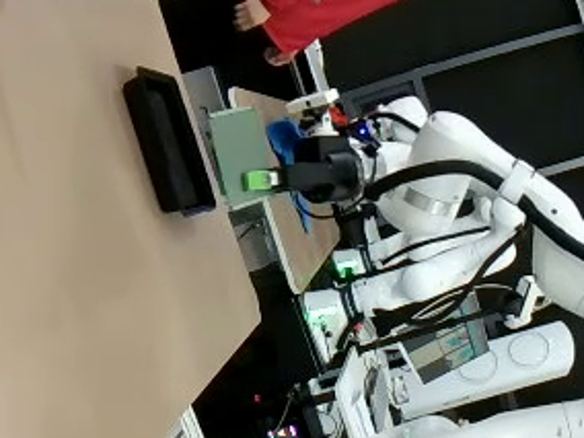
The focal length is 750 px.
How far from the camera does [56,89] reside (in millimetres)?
706

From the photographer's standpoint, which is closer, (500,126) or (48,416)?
(48,416)

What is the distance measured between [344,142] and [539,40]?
4.034 m

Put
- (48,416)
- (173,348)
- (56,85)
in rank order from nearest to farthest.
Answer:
(48,416) < (56,85) < (173,348)

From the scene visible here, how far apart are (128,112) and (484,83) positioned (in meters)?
4.186

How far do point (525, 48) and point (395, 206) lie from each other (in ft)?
13.007

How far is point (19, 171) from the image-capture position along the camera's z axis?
592mm

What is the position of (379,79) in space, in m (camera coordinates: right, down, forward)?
(0.556, -0.924, 4.830)

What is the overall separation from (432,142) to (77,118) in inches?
20.64

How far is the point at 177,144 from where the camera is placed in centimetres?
98.3

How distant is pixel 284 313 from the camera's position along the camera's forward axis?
1.988 m

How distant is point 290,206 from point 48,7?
1534 millimetres

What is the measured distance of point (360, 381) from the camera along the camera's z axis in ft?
7.752

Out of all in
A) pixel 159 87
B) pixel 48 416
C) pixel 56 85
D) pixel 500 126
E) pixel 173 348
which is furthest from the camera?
pixel 500 126

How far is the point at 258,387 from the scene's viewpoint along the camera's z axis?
80.80 inches

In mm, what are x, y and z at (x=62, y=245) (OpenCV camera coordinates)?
(-199, 19, 627)

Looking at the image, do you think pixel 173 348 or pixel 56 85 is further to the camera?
pixel 173 348

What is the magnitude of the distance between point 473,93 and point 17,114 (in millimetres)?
4433

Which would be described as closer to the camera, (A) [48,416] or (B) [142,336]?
(A) [48,416]

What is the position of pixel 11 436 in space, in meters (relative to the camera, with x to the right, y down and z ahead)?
(-0.192, 0.139, 0.462)

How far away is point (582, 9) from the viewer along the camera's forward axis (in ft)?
14.761

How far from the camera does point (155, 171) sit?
881mm

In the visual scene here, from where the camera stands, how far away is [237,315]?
1035mm
